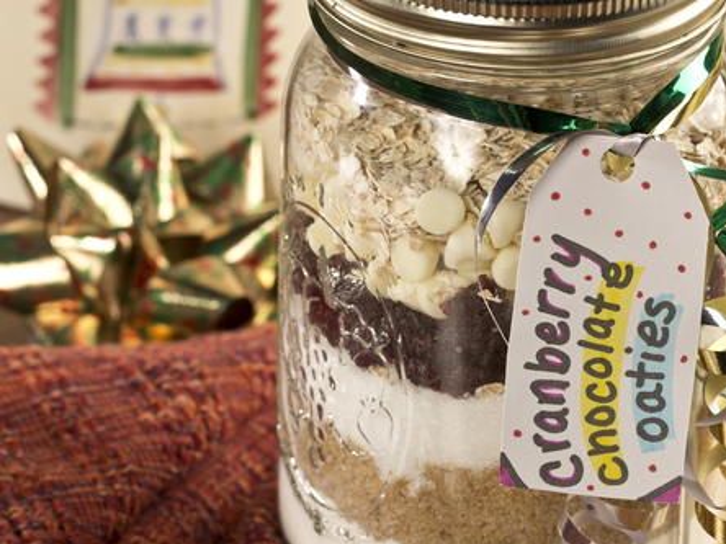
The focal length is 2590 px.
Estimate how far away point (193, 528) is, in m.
0.62
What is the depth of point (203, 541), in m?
0.62
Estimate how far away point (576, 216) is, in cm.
50.8
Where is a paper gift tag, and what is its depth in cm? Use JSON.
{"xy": [605, 327], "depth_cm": 51.4}
